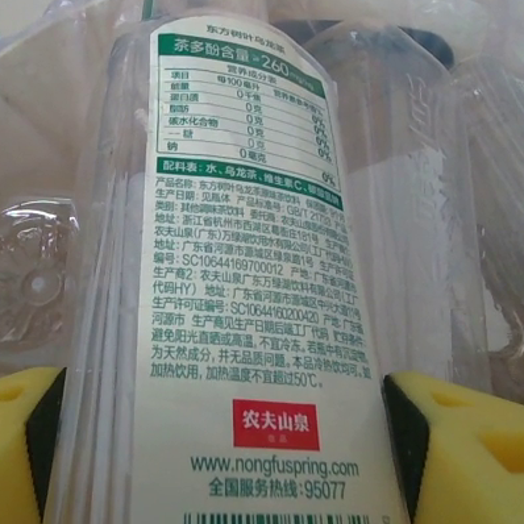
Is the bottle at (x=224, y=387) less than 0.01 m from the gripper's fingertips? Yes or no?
No.
